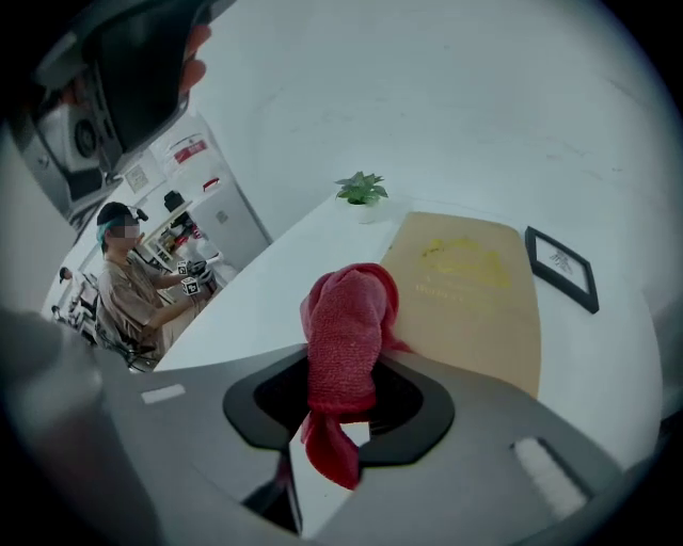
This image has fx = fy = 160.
Say how far the spot at 327,178 is from the spot at 331,215. Use centimeters. Just the number.
=> 16.5
Say how far the red cloth @ 347,319 is from the spot at 418,324. Use centimeters. Just the number.
=> 6.5
Say how far the spot at 445,133 is from the spot at 382,183. Use centimeters. Just the number.
=> 16.9
